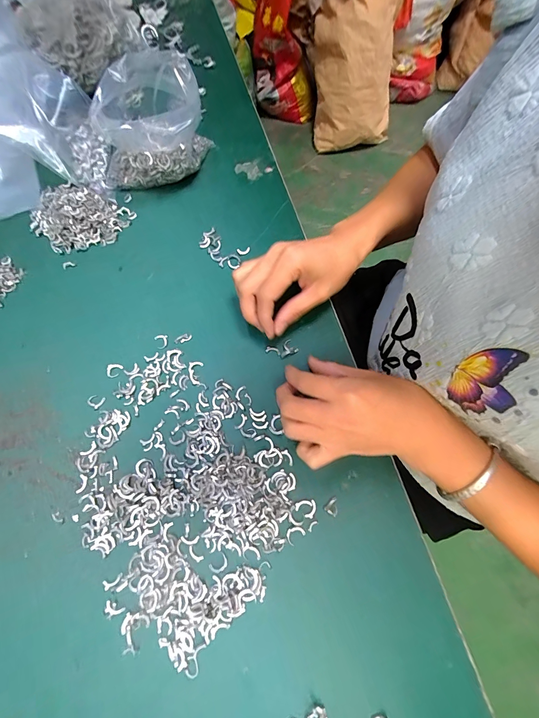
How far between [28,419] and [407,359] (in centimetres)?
33.3

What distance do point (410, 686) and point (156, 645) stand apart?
0.588ft

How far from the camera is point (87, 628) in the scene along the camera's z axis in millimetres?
229

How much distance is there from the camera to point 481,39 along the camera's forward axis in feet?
4.942

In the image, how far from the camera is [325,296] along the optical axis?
285mm

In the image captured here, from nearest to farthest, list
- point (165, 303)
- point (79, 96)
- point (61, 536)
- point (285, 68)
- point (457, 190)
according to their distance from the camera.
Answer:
point (457, 190)
point (61, 536)
point (165, 303)
point (79, 96)
point (285, 68)

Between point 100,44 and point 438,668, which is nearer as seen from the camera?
point 438,668

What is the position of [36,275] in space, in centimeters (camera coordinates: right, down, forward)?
(-24.9, -8.9, 34.0)

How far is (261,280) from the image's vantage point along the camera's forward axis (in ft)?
0.901

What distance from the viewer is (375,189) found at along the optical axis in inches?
55.96

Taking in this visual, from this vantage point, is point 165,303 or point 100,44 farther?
point 100,44

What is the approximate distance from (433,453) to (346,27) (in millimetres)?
1554

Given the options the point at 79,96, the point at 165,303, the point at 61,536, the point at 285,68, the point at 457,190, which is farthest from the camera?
the point at 285,68

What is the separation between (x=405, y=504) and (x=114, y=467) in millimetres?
243

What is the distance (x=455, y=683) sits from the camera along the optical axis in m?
0.220

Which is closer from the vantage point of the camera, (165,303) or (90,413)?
(90,413)

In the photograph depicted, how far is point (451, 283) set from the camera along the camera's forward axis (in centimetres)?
20.6

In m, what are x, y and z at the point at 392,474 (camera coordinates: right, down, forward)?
(0.104, 0.098, 0.269)

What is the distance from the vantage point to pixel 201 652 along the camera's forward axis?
0.225 metres

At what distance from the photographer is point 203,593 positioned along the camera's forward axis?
0.236m

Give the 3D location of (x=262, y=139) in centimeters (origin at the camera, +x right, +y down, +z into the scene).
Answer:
(-1.0, -28.3, 41.0)

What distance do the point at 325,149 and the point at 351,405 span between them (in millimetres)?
1572

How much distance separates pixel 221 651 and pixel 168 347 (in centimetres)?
24.1
